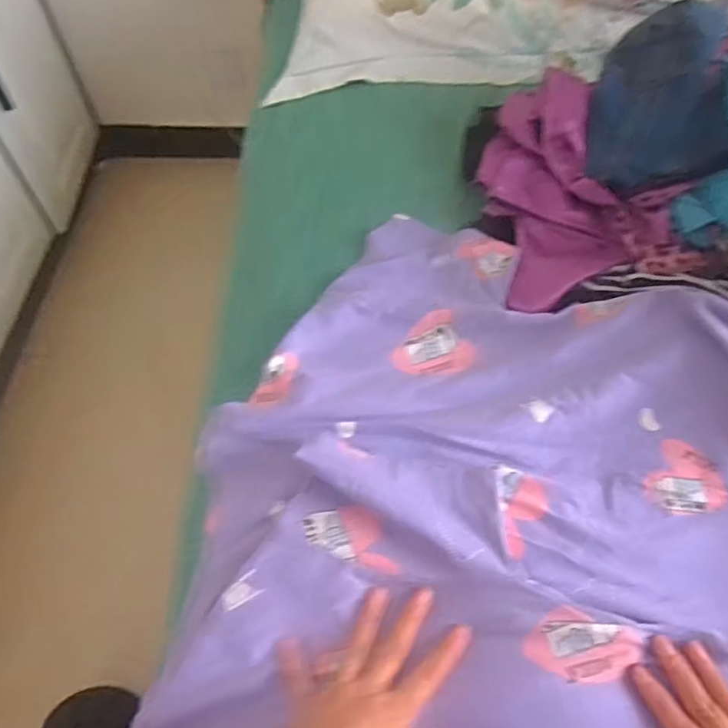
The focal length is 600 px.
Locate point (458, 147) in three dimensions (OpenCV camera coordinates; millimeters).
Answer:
(125, -283, 777)

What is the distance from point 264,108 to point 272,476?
581 millimetres

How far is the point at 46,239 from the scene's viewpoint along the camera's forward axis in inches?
53.55

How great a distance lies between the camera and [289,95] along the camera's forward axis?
0.906 m

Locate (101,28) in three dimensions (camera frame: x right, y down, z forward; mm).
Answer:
(-581, -749, 1377)

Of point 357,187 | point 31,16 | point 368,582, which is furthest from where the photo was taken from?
point 31,16

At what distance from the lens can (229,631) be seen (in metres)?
0.472

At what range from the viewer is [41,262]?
4.422 feet

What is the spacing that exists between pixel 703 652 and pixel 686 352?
9.29 inches

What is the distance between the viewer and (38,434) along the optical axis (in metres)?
1.148

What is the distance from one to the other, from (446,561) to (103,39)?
143.4 cm

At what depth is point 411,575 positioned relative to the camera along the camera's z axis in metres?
0.477

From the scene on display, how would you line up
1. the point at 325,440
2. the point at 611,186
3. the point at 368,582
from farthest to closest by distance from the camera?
1. the point at 611,186
2. the point at 325,440
3. the point at 368,582

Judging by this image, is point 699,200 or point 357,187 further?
point 357,187

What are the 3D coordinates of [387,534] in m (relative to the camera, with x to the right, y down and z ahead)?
(0.020, 0.138, 0.491)

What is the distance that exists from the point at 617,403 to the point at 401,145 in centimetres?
44.5

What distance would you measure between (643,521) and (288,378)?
341 mm

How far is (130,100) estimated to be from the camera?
4.808ft

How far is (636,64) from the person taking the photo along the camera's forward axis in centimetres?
66.6

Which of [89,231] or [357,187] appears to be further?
[89,231]

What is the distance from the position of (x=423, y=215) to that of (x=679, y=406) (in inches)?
14.26

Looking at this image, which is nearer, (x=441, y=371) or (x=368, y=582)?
(x=368, y=582)

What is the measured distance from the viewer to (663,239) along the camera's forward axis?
0.586m
